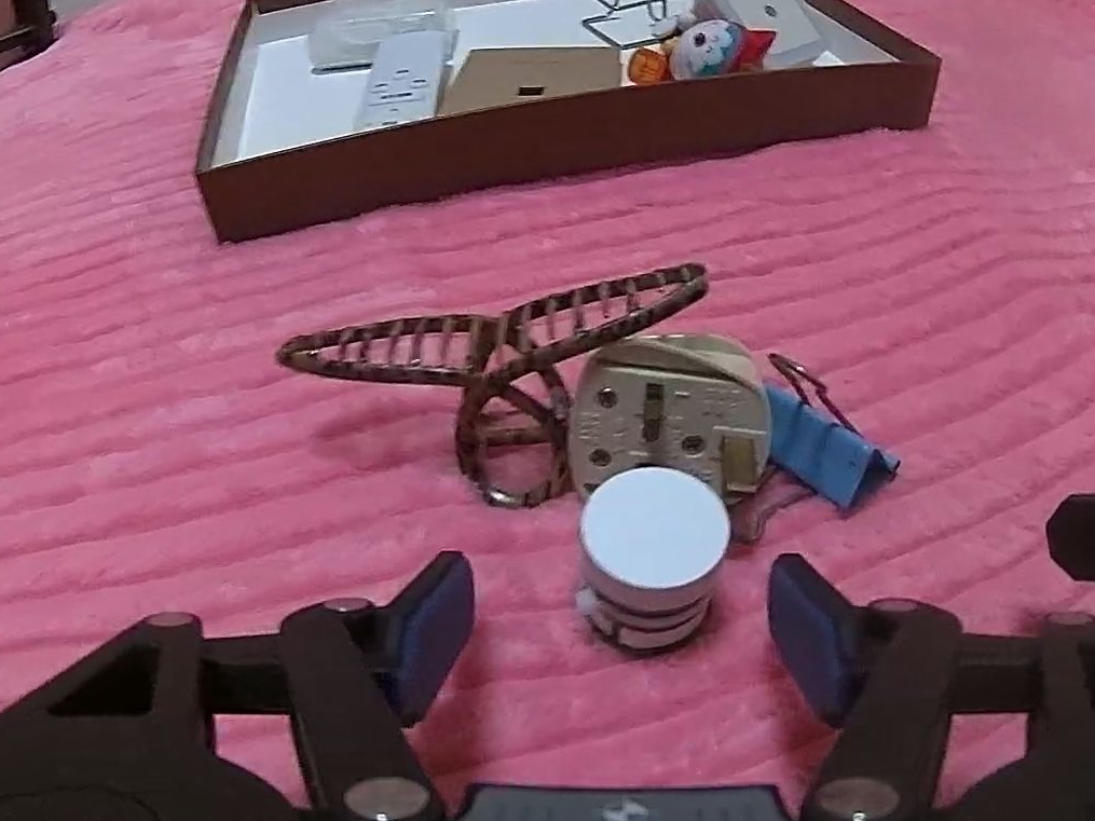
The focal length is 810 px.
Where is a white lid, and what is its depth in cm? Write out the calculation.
Position in the image: (653, 528)
Opposite edges: (579, 528), (729, 528)
Apparent size = 729 - 579 = 150 px
True size ≈ 3.1 cm
Distance from the camera = focal length * true size / apparent size = 810 * 3.1 / 150 = 16.7 cm
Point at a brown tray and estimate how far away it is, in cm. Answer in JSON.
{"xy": [580, 134], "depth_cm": 32.1}
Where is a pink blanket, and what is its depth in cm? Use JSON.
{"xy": [48, 430], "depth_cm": 21.5}
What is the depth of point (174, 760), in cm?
6.0
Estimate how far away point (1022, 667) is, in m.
0.087
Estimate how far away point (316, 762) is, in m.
0.065
